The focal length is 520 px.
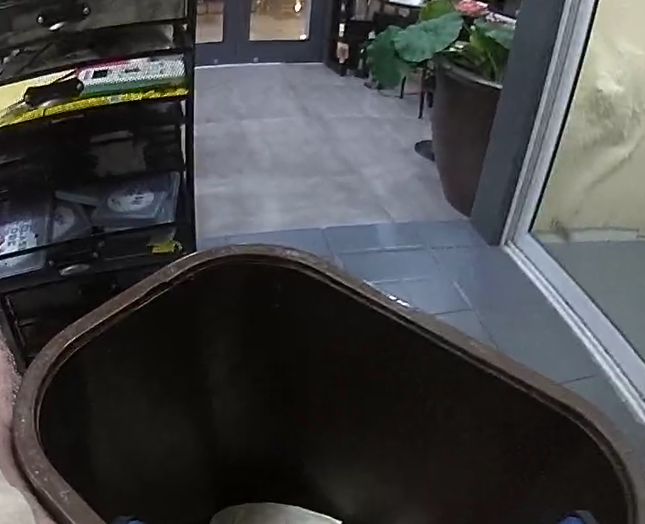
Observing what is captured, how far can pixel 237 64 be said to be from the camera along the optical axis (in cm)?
413.3

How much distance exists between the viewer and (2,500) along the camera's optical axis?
150 mm

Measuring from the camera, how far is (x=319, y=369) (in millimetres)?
352

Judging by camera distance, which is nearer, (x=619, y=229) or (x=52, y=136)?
(x=52, y=136)

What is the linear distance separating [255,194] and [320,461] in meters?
1.808

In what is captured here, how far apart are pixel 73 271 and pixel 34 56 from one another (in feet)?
1.040

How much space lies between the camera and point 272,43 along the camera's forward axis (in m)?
4.112

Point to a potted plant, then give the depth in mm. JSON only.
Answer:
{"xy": [456, 60], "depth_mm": 1944}

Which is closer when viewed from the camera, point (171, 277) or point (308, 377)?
point (171, 277)

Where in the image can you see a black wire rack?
[83, 145]

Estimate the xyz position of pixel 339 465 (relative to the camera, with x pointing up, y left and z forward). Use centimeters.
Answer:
(-16.1, -1.3, 39.2)

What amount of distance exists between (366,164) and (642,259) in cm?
132.5

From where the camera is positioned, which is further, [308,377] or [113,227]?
[113,227]

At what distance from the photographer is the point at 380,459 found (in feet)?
1.182

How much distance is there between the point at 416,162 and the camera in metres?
2.557

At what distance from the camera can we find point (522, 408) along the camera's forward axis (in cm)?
26.4

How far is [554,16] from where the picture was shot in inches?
48.25

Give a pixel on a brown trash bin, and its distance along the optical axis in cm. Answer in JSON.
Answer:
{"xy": [83, 348], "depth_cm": 25.8}

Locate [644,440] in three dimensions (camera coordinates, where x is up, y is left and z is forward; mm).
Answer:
(-392, -770, 1016)

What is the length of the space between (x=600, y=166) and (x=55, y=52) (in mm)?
1537
